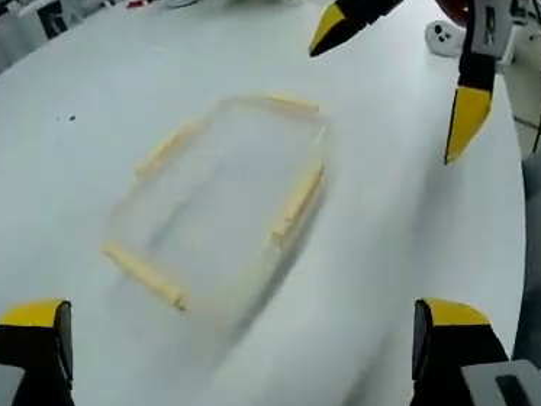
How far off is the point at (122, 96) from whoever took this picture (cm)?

I'd estimate 40.4 cm.

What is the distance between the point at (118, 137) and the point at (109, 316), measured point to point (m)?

My estimate is 0.230 m.

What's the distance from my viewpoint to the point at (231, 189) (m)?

I'd say 0.284 m.

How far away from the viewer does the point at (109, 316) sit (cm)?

It's 20.9 cm away.

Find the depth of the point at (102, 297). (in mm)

The point at (102, 297) sits about 218 mm away.

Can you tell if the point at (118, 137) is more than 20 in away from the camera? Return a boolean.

False

